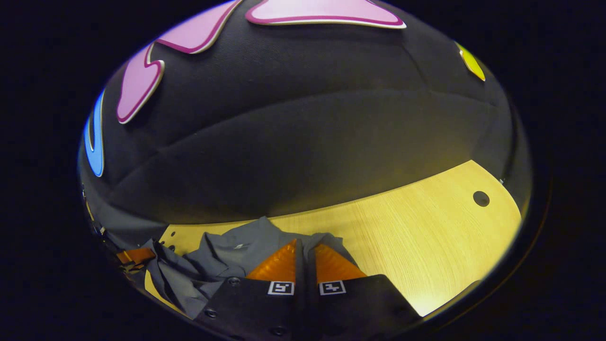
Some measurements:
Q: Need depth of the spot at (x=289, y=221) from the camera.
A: 300 mm
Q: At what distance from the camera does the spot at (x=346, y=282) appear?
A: 61 mm
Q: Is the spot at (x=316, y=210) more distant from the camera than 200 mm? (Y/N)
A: Y
